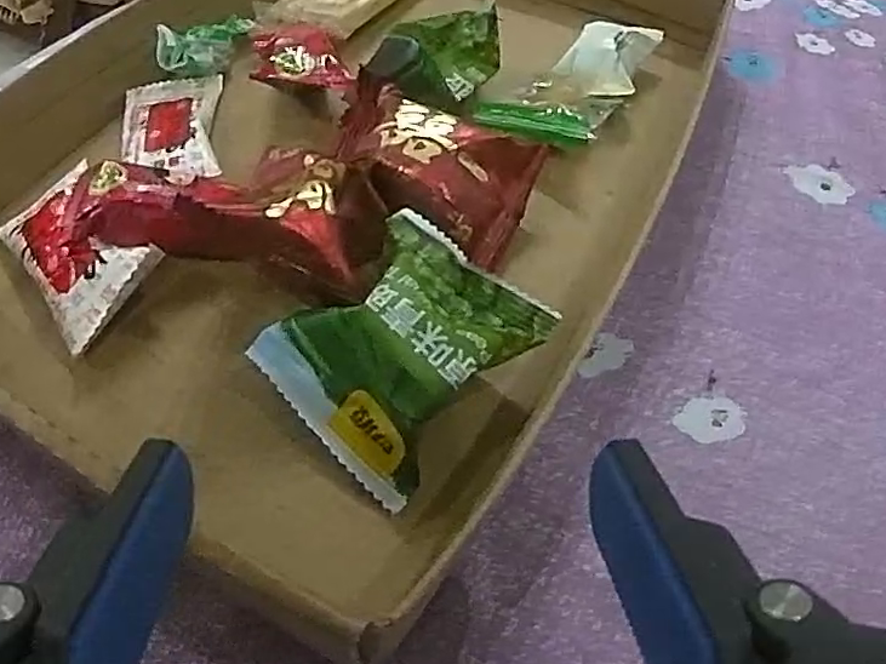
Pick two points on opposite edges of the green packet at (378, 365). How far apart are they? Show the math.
Actual size ~ 5.6 cm
Edge pixels: (318, 436), (467, 261)
Size in pixels = sqrt((467 - 318)**2 + (436 - 261)**2) = 230 px
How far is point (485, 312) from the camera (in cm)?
17.9
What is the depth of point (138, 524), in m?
0.087
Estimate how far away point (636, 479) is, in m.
0.098
